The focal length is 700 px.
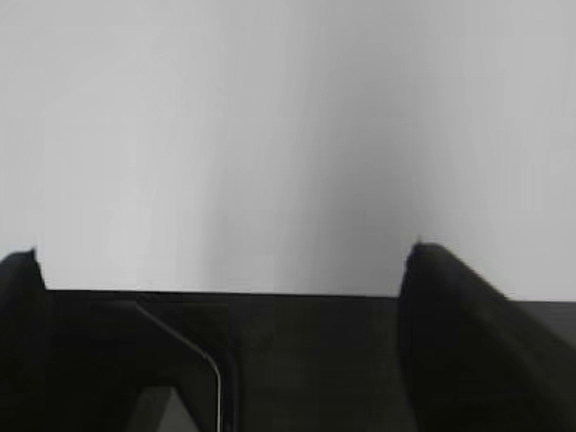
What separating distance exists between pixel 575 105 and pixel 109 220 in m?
0.210

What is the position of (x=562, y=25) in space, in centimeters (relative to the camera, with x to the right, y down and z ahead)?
(11.9, -8.3, 31.3)

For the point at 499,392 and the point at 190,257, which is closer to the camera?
the point at 499,392

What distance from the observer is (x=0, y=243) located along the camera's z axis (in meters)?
0.314

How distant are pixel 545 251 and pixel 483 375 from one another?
0.240 meters

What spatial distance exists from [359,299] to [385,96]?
0.298 feet

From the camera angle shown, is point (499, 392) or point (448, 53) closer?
point (499, 392)

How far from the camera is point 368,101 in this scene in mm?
314

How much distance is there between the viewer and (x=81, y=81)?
12.28 inches

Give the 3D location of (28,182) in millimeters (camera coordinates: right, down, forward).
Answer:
(-118, -15, 313)

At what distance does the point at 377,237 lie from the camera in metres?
0.317

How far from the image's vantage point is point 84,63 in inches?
12.26

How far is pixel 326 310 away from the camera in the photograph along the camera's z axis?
323 millimetres

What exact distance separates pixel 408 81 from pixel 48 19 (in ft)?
0.543

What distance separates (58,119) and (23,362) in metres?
0.225

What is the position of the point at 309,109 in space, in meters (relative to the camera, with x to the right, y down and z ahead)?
(0.010, -0.048, 0.314)

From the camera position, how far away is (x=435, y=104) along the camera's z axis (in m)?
0.315

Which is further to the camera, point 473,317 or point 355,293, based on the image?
point 355,293

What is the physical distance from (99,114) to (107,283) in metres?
0.077

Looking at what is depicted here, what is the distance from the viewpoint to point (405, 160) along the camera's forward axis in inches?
12.42

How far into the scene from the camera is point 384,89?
314 millimetres
